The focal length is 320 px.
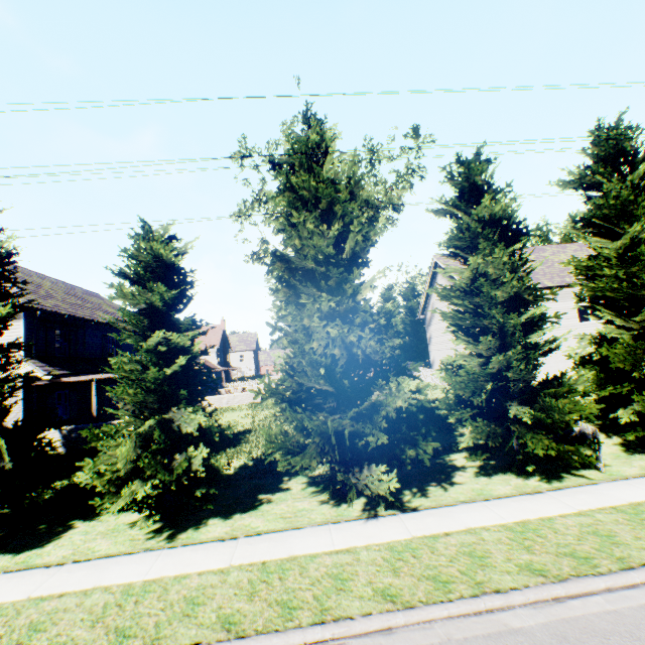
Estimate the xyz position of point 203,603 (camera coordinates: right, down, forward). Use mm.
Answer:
(-2141, 5031, 5781)

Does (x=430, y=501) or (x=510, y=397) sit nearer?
(x=430, y=501)

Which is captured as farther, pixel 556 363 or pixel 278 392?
pixel 556 363

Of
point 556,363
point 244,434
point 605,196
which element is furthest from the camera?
point 556,363

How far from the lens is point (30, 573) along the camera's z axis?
732 centimetres

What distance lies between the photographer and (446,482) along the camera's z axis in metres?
10.1

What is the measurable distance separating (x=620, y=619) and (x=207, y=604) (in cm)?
652

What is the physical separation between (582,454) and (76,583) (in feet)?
41.3

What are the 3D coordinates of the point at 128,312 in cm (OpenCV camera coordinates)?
(-575, -28, 956)

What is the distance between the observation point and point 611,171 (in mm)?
11930

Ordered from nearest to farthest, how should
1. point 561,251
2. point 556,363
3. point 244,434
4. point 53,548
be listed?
1. point 53,548
2. point 244,434
3. point 556,363
4. point 561,251

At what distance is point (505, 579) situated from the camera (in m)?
5.55

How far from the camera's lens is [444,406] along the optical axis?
10398mm

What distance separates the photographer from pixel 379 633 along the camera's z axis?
490 cm

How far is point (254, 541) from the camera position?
7.66 m

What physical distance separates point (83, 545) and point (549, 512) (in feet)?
38.7

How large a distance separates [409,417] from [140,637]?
7.08 metres

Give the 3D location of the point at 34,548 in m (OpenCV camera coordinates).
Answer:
(-7.72, 6.07, 8.65)

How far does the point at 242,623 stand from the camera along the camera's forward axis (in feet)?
17.1

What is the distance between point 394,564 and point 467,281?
7.94 m

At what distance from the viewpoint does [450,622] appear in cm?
496

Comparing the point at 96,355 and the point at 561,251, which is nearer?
the point at 96,355

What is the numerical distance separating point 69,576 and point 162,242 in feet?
27.3
